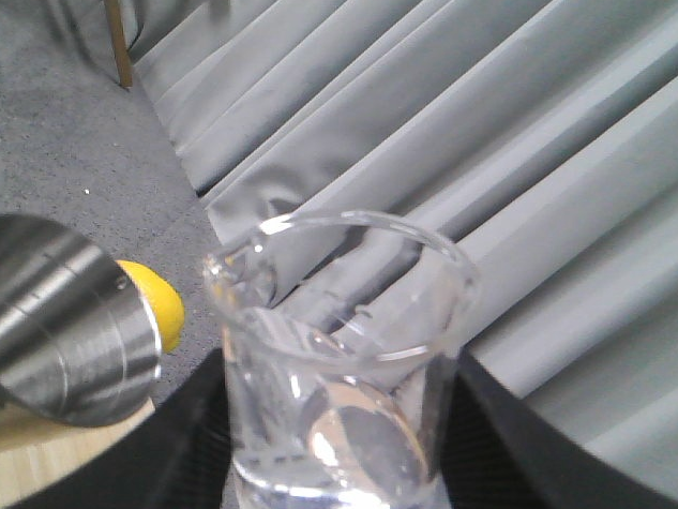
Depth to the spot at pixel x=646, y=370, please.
Somewhere near 49.9cm.
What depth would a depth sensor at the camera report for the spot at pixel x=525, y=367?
51.6cm, roughly.
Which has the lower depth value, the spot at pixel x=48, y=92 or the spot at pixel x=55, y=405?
The spot at pixel x=55, y=405, I think.
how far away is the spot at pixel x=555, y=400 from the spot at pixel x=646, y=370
Somewhere around 8.8cm.
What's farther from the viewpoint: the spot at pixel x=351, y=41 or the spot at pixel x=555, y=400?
Looks like the spot at pixel x=351, y=41.
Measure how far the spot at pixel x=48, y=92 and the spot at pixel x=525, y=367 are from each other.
About 62.2cm, straight-line.
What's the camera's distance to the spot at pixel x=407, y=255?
The depth is 11.4cm.
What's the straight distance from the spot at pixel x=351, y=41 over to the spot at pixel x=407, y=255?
Straight line: 68.2cm.
